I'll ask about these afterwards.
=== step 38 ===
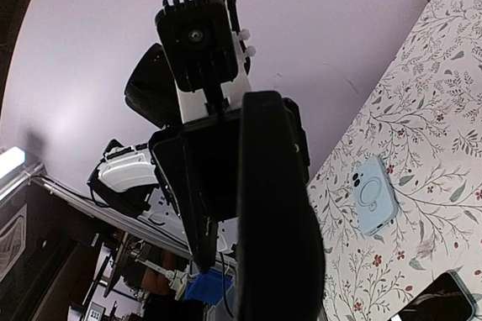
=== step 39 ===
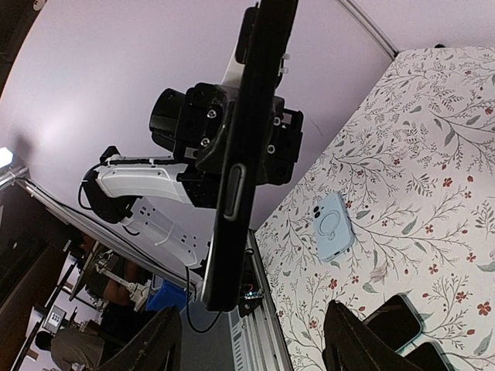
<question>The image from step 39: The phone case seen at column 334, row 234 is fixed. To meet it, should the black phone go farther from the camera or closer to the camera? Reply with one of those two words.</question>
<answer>farther</answer>
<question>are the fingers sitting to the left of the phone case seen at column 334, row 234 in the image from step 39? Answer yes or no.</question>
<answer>Yes</answer>
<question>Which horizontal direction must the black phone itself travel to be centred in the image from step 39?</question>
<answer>left</answer>
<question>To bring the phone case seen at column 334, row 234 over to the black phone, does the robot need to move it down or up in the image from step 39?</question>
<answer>down</answer>
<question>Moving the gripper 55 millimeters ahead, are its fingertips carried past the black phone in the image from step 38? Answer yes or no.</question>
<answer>No</answer>
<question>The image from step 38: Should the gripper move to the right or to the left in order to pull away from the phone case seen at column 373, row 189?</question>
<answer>left</answer>
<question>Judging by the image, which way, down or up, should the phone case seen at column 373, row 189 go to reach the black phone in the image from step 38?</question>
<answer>down</answer>
